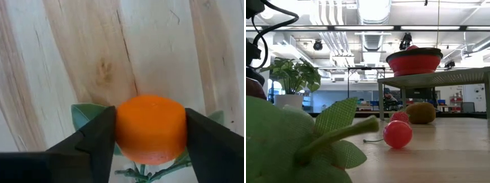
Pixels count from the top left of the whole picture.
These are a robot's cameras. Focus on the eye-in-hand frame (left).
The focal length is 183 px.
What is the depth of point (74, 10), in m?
0.10
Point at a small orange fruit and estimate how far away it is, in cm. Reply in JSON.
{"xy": [150, 129], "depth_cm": 8.9}
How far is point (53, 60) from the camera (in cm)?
10.8
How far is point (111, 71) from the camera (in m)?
0.12
